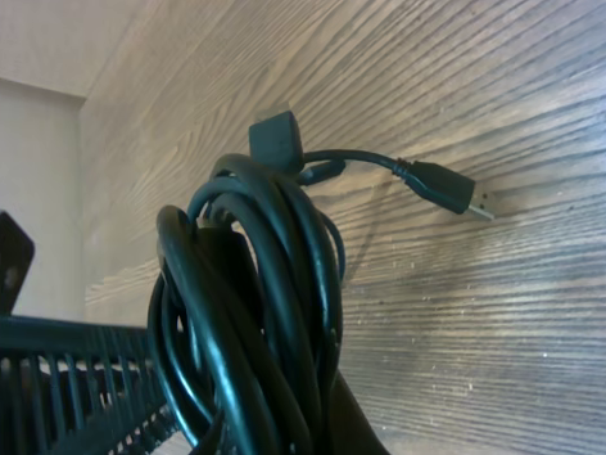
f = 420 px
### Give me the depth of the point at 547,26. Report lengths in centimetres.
18.7cm.

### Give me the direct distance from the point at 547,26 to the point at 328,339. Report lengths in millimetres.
188mm.

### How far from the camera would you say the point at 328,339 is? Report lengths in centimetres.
8.4cm.

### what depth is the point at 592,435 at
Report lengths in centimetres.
17.2cm.

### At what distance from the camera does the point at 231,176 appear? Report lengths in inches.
4.0in.

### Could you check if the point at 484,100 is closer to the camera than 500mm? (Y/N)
Y.

